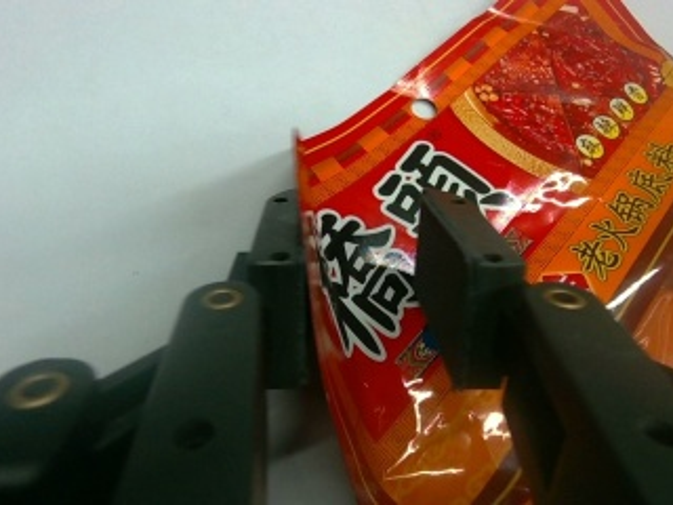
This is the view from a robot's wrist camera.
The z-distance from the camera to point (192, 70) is 127 millimetres.
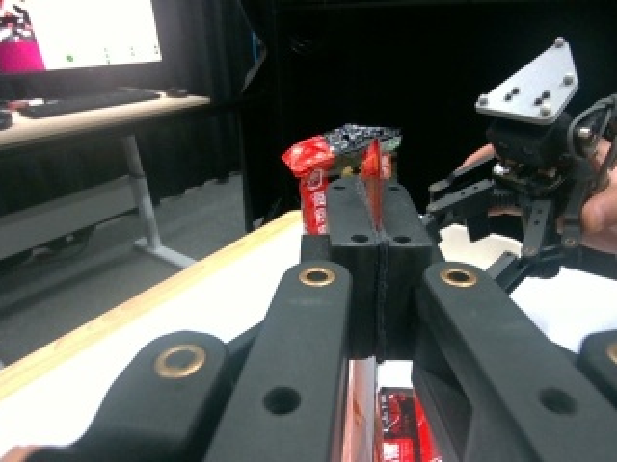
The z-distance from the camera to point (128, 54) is 1721 millimetres.
